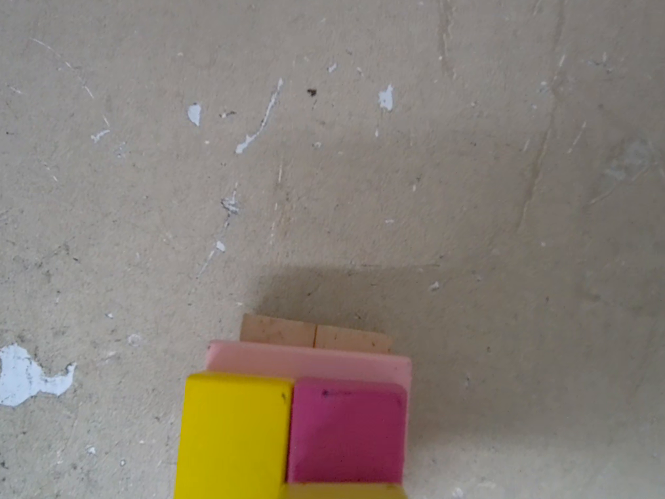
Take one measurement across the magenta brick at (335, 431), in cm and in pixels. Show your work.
Physical size ≈ 2.9 cm
Opposite edges: (291, 429), (405, 436)
Size in pixels = √((405 - 291)² + (436 - 429)²) = 114 px
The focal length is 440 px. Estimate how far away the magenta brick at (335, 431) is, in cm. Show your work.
Distance = focal length × physical size / size in pixels = 440 × 2.9 / 114 = 11.2 cm
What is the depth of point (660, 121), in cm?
15.6
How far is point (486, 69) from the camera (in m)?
0.161
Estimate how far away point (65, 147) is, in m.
0.168
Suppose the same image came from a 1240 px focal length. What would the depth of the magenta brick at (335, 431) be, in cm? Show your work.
Distance = focal length × physical size / size in pixels = 1240 × 2.9 / 114 = 31.5 cm
